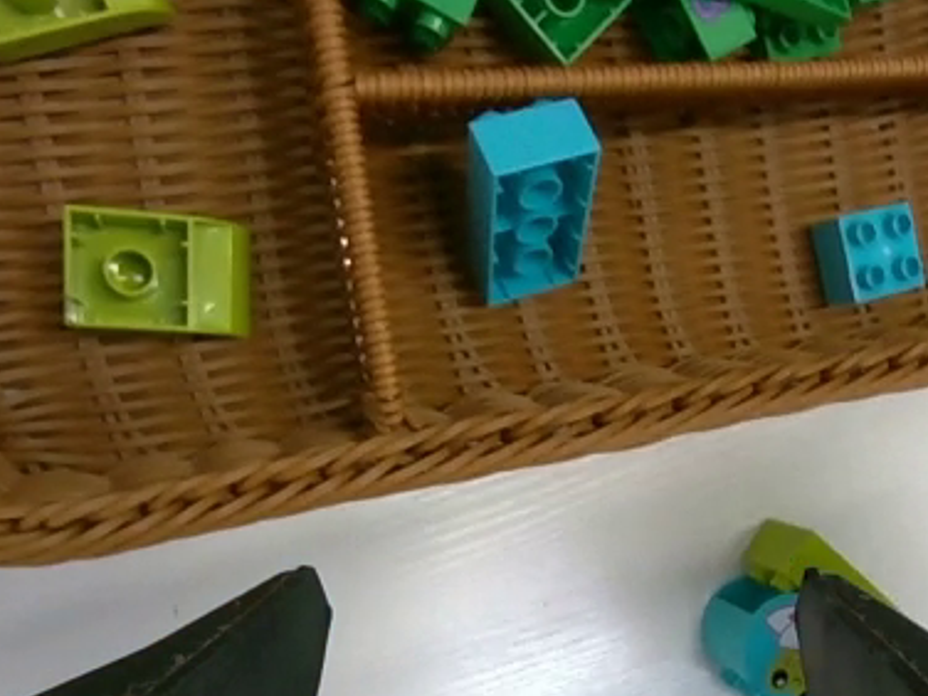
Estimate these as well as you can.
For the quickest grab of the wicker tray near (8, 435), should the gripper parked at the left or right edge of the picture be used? left
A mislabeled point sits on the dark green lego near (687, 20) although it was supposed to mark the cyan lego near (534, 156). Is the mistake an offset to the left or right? right
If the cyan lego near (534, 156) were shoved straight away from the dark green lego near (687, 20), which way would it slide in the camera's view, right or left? left
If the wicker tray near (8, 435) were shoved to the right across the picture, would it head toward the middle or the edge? the middle
